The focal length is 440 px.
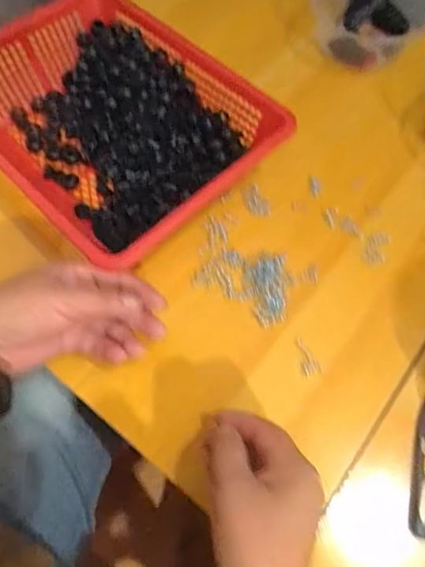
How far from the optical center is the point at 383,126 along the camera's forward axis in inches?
19.00

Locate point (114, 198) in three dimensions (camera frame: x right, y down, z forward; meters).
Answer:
(-0.098, -0.084, 0.435)

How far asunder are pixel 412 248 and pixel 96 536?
0.420 m

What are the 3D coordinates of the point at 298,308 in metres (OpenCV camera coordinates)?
(0.076, 0.022, 0.393)

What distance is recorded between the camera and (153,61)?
45.5 cm

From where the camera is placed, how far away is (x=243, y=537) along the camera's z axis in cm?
24.1

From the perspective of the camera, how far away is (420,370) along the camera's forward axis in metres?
0.371

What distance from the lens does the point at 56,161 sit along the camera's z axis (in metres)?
0.457

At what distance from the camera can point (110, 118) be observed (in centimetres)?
46.2

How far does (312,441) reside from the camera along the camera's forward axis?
0.345m

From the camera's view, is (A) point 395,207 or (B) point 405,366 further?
(A) point 395,207

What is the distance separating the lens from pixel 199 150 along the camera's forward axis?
17.29 inches

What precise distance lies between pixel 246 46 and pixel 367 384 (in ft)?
1.883

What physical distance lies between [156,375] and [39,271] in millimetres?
125

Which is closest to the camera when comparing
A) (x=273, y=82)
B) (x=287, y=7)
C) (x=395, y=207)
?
(x=395, y=207)

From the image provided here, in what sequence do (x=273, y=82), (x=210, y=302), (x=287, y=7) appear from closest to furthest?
(x=210, y=302)
(x=273, y=82)
(x=287, y=7)

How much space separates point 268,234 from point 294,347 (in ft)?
0.366

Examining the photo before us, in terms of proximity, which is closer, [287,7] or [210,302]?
[210,302]

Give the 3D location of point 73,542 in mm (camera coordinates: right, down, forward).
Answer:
(-132, 247, 427)

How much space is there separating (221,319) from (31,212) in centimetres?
21.6

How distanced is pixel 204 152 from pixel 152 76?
10.3cm

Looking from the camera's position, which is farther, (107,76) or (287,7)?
(287,7)

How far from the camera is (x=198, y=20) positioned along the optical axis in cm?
64.7
